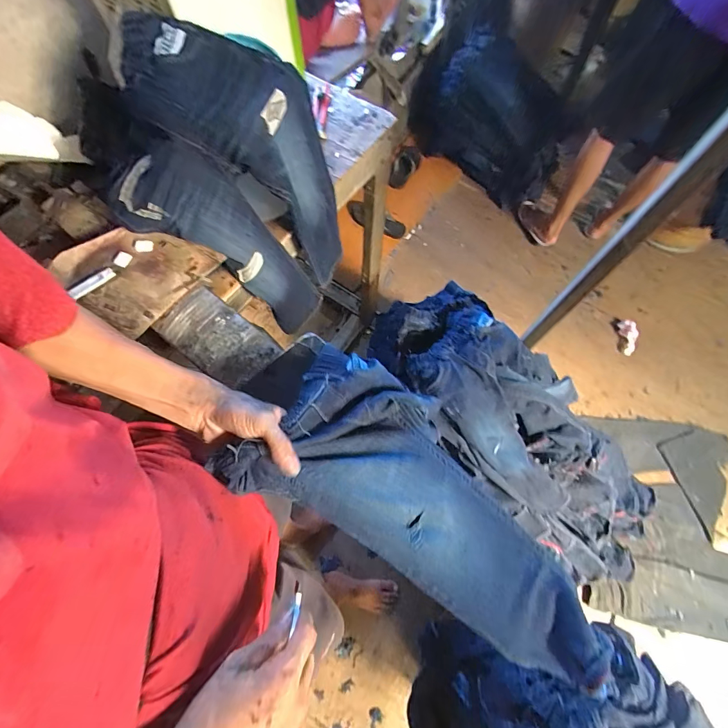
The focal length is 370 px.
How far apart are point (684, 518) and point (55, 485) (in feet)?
5.87

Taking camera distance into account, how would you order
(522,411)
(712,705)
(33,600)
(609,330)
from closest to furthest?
1. (33,600)
2. (522,411)
3. (712,705)
4. (609,330)

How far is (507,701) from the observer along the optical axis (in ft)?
2.20

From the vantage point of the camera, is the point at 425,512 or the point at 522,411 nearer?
the point at 425,512

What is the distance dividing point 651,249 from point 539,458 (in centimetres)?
131.3

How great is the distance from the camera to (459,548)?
1.414 feet

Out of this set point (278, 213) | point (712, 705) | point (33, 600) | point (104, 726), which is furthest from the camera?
point (712, 705)

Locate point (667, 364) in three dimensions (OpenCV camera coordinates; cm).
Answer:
(129.1, 0.1, 157.0)

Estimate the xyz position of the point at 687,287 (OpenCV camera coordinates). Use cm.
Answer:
(146.0, -34.4, 166.9)

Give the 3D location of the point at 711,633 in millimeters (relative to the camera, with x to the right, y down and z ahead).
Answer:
(1125, 873, 1195)

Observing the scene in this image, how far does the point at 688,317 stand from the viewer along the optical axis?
1.63 meters

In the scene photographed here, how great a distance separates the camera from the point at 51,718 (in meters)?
0.19

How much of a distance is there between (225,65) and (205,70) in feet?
0.09

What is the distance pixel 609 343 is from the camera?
1594 mm

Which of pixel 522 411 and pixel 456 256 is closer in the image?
pixel 522 411

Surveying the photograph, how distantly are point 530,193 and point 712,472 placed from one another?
1.42 meters

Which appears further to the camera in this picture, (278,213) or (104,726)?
(278,213)

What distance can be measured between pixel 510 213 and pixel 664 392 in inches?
39.53

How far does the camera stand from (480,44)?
1510mm

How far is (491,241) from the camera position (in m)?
1.67

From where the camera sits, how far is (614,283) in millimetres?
1648

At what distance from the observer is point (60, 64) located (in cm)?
77.1

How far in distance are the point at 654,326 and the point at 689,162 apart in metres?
1.43
